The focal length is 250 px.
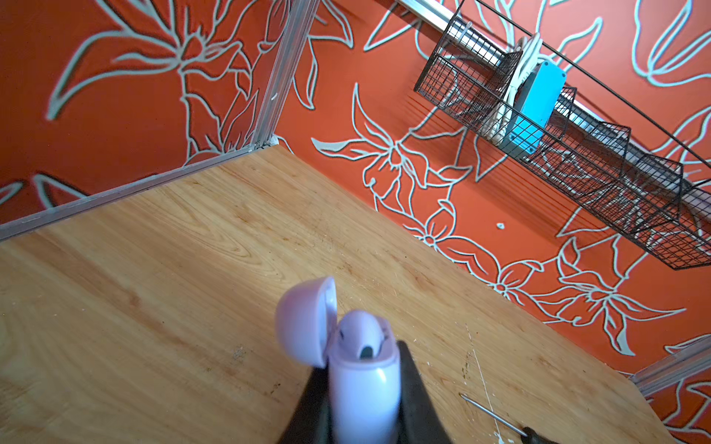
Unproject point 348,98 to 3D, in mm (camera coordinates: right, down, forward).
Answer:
(-31, -252, 583)

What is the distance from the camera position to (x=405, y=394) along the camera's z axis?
0.071 meters

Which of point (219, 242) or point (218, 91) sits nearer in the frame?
point (219, 242)

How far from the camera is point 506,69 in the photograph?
1.413 ft

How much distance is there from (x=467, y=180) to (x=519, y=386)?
0.391 m

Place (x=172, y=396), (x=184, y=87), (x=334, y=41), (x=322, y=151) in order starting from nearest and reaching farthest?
(x=172, y=396) < (x=184, y=87) < (x=334, y=41) < (x=322, y=151)

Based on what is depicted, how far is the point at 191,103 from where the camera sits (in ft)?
1.334

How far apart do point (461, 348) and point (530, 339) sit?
255mm

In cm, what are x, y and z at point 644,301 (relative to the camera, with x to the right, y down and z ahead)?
(70.6, 20.6, 61.9)

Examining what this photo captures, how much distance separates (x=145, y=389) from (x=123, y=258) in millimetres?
131

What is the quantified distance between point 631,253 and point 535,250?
200 millimetres

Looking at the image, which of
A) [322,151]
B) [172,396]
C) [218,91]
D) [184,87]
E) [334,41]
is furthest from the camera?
[322,151]

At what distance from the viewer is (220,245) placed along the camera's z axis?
1.079ft

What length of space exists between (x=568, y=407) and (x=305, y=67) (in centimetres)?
82.7

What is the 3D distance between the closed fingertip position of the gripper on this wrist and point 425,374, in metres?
0.307

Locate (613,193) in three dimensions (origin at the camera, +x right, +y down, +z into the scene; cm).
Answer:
(54.4, -4.1, 53.6)

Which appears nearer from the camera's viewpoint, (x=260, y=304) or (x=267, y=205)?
(x=260, y=304)

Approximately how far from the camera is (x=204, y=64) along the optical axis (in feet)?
1.284

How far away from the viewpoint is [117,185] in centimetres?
36.4

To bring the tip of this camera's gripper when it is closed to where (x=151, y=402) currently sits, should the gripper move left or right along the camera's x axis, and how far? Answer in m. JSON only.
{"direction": "left", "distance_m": 0.163}

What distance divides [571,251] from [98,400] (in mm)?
827

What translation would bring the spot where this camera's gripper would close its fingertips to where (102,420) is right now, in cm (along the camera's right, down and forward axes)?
(-18.2, 8.6, 8.1)

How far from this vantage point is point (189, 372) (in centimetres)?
21.8

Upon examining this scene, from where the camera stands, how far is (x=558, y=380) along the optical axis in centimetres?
49.1

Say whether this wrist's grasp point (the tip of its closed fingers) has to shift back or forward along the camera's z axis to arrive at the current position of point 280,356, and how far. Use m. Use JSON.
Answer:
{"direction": "forward", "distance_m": 0.172}

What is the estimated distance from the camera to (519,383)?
42.8cm
